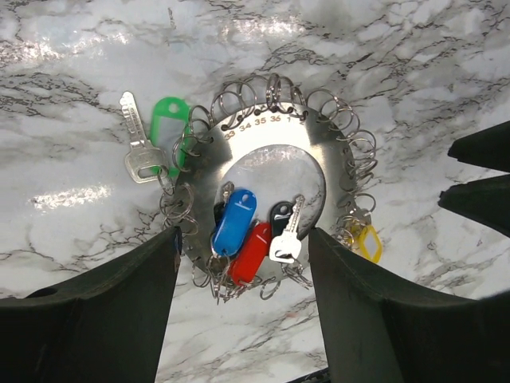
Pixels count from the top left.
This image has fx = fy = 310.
If the red tag at column 245, row 266 and the yellow tag at column 369, row 242 are sorted by x with reverse=False, which ends up last, the red tag at column 245, row 266 or the yellow tag at column 369, row 242?
Options: the yellow tag | the red tag
the yellow tag
A crop window is centered on the blue tag at column 240, row 209. To re-center it on the yellow tag at column 369, row 242, which way should it slide, right or left?
Options: right | left
right
